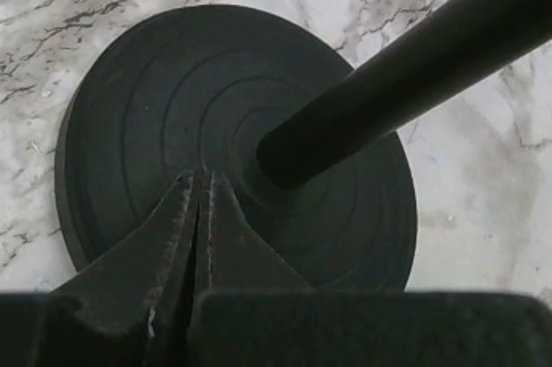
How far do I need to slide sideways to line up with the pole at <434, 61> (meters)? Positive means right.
+0.044
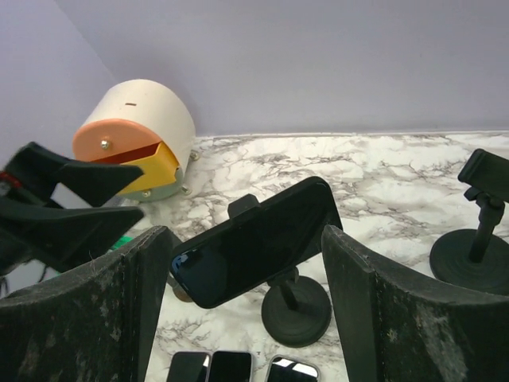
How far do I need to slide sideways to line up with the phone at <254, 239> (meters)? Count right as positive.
+0.004
